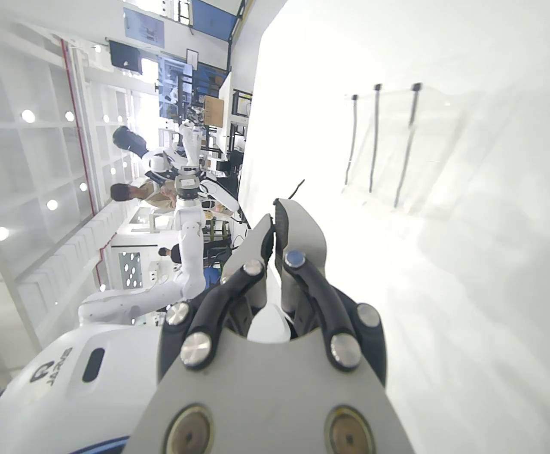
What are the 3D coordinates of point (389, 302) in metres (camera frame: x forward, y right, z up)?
(0.178, 0.094, -0.084)

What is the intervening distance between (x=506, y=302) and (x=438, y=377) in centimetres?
7.3

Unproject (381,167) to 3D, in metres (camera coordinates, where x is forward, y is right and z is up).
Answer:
(0.197, 0.096, 0.046)

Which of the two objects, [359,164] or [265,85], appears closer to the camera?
[359,164]

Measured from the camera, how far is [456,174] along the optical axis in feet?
0.45

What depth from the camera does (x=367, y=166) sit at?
215mm

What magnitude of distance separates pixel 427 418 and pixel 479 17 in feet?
0.93

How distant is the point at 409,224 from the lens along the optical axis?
167 millimetres

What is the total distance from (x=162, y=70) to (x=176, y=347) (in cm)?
532.6

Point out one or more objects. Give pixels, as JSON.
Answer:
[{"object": "clear plastic holder", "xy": [435, 142]}]

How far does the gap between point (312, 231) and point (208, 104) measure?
6.475 feet

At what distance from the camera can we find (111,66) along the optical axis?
3.63m

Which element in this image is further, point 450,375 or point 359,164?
point 359,164

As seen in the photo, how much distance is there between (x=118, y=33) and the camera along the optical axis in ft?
11.39

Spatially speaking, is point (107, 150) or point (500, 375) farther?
point (107, 150)

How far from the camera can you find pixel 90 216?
13.558ft

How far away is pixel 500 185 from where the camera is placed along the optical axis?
11.6 centimetres

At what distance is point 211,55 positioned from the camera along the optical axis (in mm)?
4046
